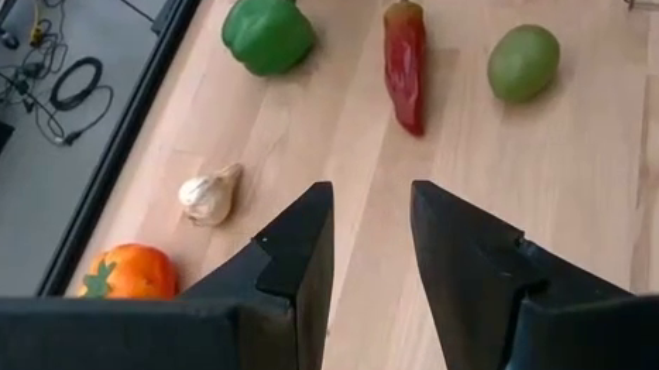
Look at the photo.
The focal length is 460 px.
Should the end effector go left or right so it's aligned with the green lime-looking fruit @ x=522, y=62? right
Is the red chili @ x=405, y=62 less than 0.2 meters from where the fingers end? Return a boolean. False
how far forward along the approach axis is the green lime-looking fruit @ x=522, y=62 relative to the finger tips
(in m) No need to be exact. 0.24
